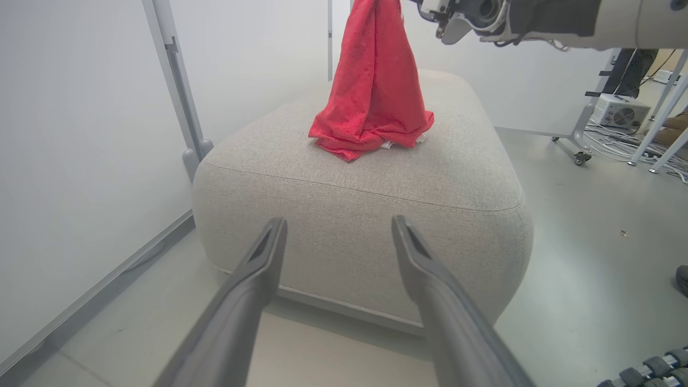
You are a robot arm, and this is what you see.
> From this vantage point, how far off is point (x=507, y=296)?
379 mm
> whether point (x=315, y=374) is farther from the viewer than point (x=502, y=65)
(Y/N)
N
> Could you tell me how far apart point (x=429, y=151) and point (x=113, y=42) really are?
640 mm
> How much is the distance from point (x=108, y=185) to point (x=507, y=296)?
771 mm
